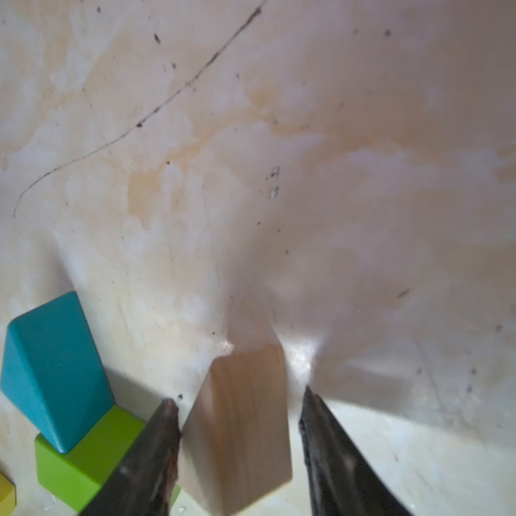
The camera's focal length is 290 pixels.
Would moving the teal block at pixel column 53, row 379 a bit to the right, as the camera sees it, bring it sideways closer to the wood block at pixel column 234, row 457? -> yes
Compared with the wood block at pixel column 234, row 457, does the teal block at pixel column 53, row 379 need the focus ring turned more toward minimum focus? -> no
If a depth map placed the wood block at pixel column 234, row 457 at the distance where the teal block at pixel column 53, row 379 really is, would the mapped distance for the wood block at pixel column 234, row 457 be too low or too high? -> too high
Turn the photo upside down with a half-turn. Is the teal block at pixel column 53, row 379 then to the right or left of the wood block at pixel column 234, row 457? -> right
